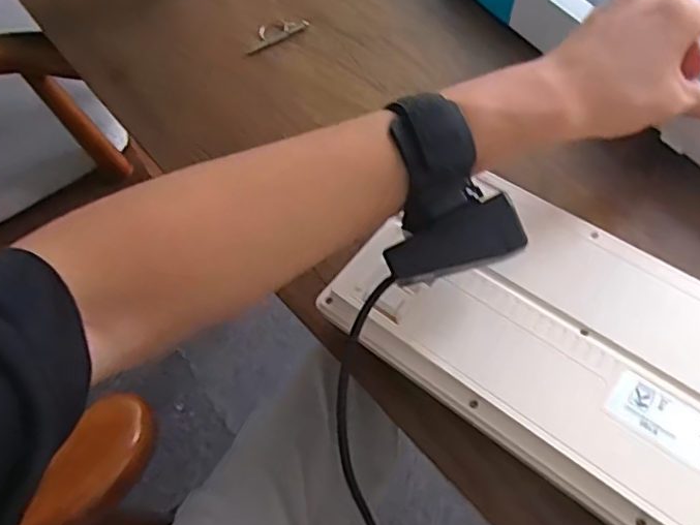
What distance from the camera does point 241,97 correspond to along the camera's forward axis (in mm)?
508

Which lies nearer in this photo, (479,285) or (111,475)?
(479,285)

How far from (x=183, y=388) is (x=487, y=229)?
1019 millimetres

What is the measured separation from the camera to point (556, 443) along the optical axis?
0.288 m

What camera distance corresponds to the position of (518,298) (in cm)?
32.5

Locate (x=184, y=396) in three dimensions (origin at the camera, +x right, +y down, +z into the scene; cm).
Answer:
(-31.3, 25.6, 119.6)

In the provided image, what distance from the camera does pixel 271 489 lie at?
493 millimetres

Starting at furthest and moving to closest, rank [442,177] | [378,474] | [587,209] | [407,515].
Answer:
1. [407,515]
2. [378,474]
3. [587,209]
4. [442,177]

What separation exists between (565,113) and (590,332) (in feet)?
0.387

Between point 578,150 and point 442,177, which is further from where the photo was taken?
point 578,150

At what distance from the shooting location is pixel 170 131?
0.503m

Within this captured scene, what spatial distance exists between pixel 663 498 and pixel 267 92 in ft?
1.332

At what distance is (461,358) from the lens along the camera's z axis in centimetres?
31.4

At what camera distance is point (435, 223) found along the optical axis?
0.954ft

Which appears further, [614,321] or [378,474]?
[378,474]

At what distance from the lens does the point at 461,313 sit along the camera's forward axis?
0.326 meters

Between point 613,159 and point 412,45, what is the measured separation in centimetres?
19.9

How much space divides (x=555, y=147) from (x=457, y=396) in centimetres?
19.8

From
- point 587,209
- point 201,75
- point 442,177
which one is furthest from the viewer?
point 201,75

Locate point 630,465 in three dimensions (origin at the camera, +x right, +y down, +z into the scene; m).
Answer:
(0.133, 0.096, 0.271)

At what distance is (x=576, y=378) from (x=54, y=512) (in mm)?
344

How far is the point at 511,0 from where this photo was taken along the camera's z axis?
1.502ft

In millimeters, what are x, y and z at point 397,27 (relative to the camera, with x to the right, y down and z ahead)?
(42, -204, 506)
